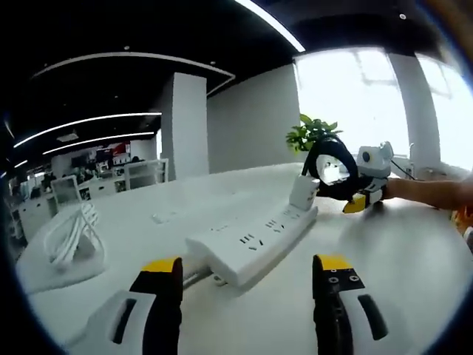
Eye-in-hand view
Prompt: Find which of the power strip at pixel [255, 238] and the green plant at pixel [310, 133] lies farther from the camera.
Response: green plant

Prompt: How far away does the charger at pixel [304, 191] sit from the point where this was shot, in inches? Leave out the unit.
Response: 9.1

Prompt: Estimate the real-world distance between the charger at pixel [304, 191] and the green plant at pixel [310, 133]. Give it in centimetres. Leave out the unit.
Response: 74.9

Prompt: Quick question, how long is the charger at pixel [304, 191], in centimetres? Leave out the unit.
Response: 5.7

